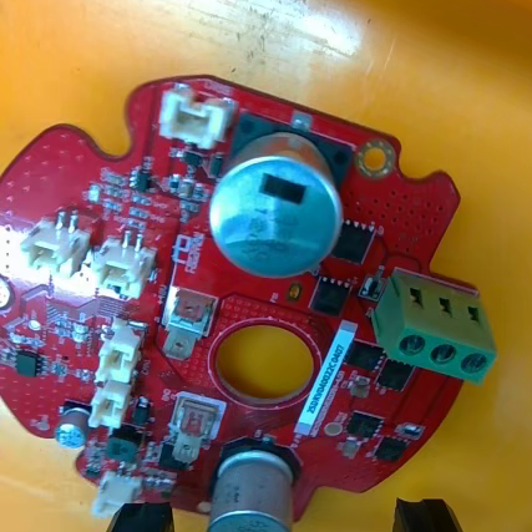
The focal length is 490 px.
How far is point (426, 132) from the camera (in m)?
0.08
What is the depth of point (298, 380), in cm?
9.8
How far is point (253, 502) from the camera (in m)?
0.09
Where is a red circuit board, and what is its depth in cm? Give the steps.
Location: (237, 309)
Endpoints: (55, 440), (399, 149)
Apparent size = √((399 - 55)² + (440 - 149)²) = 451 px
True size ≈ 8.6 cm
Distance from the camera = focal length · true size / apparent size = 490 · 8.6 / 451 = 9.3 cm
